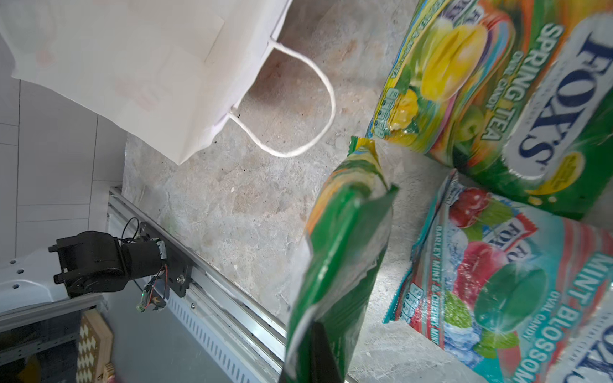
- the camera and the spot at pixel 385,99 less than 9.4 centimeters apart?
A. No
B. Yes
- A.
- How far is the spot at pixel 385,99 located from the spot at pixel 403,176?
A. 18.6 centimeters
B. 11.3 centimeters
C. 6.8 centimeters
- C.
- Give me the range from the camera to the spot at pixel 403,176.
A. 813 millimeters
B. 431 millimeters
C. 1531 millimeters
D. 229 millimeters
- D.
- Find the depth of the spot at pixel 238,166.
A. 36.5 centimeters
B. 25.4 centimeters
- A.
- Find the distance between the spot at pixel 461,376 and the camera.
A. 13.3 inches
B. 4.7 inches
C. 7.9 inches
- C.
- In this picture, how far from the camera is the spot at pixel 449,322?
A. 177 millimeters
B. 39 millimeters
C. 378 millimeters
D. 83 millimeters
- A.
